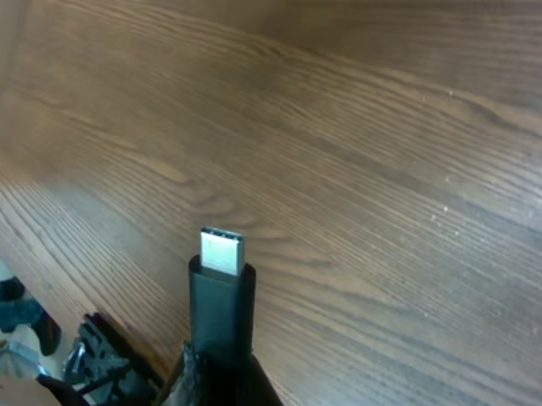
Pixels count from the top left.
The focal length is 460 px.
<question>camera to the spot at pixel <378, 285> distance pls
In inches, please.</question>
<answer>about 14.7 inches</answer>
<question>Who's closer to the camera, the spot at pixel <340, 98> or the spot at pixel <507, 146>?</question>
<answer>the spot at pixel <507, 146></answer>
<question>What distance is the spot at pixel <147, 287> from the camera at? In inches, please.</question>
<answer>about 19.9 inches</answer>
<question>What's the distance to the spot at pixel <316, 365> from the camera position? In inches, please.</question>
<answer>about 15.5 inches</answer>
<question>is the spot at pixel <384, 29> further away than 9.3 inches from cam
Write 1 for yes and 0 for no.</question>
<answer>1</answer>
